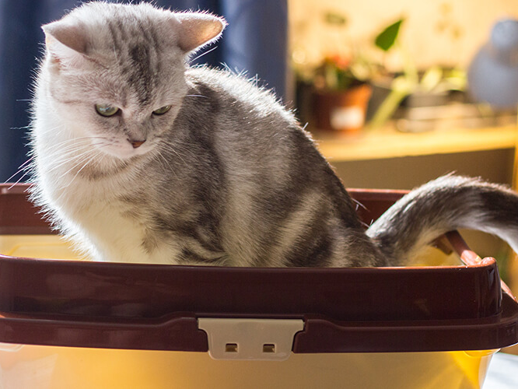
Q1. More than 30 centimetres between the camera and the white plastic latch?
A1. Yes

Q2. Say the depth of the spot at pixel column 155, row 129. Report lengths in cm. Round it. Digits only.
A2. 93

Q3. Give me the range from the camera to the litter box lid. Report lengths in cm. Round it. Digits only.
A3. 79

